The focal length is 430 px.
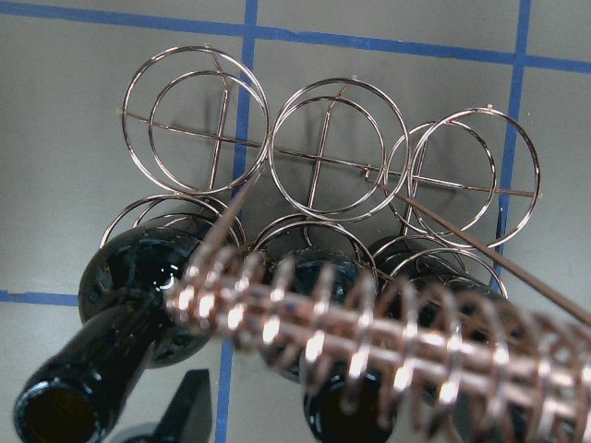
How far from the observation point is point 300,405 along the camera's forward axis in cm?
38.9

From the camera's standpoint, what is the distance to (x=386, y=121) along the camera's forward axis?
373 millimetres

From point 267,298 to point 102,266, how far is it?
0.182 metres

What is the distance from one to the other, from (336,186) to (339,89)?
8.4 cm

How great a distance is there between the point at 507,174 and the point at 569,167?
58 mm

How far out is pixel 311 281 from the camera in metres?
0.218

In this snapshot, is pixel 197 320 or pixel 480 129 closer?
pixel 197 320

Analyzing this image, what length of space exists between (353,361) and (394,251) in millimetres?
313

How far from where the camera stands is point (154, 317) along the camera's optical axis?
0.583 ft

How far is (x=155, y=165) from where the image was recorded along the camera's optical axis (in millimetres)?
363

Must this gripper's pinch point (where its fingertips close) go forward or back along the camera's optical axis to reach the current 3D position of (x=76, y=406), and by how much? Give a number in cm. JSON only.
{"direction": "back", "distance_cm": 3.5}

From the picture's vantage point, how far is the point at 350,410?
0.138 m

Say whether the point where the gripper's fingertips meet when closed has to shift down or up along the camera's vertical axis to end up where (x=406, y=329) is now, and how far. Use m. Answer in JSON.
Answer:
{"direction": "up", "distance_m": 0.037}

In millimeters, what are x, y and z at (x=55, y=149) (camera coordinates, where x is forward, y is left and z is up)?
(356, 205, 58)

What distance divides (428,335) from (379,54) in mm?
328

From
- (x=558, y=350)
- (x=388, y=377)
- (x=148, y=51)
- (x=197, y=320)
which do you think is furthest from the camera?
(x=148, y=51)

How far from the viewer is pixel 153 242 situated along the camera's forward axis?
0.211 m

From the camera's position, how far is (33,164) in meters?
0.356

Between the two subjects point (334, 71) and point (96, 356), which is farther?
point (334, 71)

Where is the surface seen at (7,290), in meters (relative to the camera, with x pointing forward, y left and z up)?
(0.364, 0.251, -0.061)

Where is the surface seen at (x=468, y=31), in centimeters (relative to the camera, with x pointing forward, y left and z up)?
(37.0, -14.6, 16.3)

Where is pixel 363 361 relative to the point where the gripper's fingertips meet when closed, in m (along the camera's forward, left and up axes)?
(-0.104, 0.003, 0.041)

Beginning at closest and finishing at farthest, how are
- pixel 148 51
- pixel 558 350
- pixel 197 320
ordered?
pixel 197 320 → pixel 558 350 → pixel 148 51

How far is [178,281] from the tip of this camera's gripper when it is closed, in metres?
0.088

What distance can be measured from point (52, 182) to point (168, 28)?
0.532 ft

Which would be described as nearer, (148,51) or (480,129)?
(148,51)

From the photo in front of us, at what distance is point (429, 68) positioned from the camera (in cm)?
37.1
